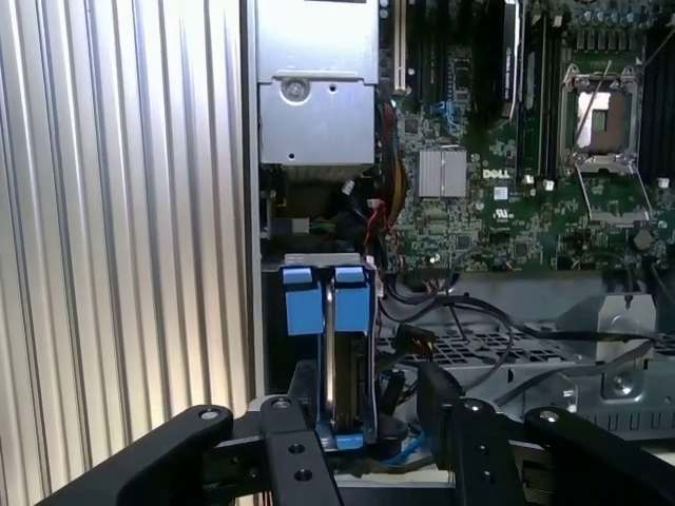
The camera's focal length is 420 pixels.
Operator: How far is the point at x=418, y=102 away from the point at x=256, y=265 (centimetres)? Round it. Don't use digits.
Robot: Twenty-three centimetres
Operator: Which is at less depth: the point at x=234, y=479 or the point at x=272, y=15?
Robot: The point at x=234, y=479
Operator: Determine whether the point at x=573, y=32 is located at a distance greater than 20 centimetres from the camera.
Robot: Yes
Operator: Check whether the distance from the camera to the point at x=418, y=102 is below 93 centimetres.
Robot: Yes
